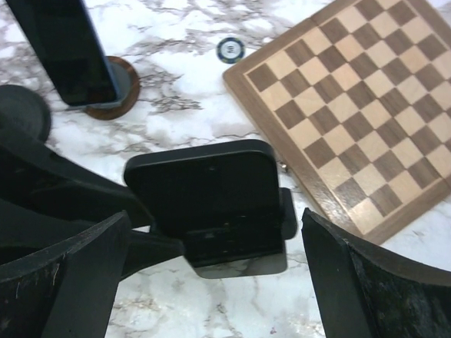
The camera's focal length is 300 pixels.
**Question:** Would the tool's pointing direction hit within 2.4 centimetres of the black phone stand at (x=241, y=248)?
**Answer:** no

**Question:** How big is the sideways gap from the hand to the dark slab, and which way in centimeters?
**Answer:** left by 16.4 centimetres

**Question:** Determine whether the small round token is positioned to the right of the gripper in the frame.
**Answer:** yes

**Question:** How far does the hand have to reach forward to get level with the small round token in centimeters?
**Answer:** 33.4 centimetres

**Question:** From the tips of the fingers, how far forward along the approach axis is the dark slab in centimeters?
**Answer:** 23.1 centimetres

